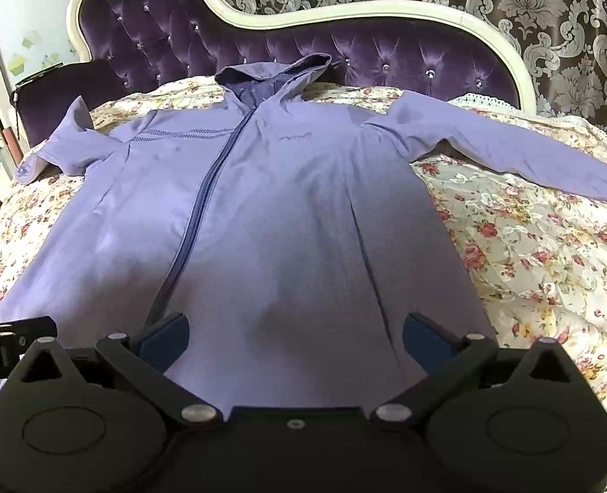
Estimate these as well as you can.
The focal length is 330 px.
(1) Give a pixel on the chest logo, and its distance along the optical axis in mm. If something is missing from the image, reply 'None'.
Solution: (295, 136), 432 mm
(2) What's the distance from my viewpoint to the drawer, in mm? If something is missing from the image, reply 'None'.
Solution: None
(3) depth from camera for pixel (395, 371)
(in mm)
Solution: 184
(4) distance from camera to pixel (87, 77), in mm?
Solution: 708
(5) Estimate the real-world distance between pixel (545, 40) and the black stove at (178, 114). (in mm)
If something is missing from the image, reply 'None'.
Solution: None
